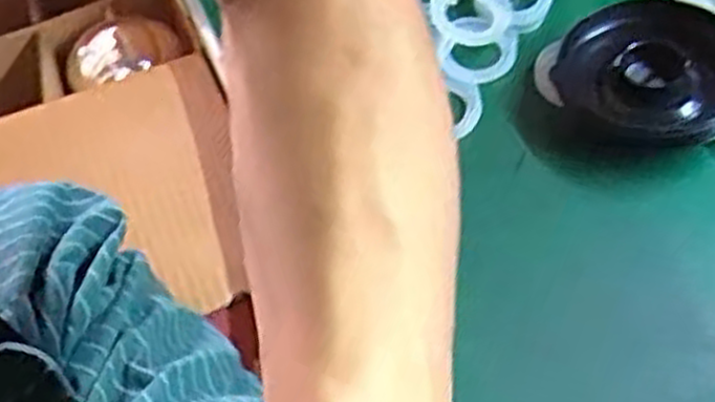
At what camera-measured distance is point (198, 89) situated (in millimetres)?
638

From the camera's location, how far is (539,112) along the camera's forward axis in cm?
55.0

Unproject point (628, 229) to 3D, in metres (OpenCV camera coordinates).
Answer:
(0.164, 0.017, 0.492)

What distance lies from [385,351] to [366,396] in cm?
1.2

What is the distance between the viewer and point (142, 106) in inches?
25.55

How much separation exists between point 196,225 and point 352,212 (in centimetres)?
39.4

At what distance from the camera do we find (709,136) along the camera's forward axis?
19.25 inches

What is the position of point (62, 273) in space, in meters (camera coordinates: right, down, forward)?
(-0.138, 0.033, 0.402)

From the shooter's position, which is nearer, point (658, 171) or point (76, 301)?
point (76, 301)

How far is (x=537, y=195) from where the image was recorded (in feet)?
1.703

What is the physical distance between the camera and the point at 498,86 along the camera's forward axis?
22.76 inches

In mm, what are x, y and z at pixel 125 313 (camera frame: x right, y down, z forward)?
(-111, 53, 412)

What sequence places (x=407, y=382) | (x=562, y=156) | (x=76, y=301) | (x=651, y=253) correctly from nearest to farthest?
(x=407, y=382)
(x=76, y=301)
(x=651, y=253)
(x=562, y=156)

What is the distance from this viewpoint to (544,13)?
59.7cm

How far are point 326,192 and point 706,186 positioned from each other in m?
0.372

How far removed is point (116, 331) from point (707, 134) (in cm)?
35.1

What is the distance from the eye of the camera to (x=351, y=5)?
0.745 ft

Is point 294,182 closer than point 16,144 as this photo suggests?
Yes

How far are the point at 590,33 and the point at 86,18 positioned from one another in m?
0.440

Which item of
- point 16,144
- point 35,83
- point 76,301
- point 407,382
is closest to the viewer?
point 407,382

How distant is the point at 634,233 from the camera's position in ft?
1.606

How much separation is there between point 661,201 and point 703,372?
0.109 meters

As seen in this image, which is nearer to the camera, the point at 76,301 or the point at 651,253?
the point at 76,301
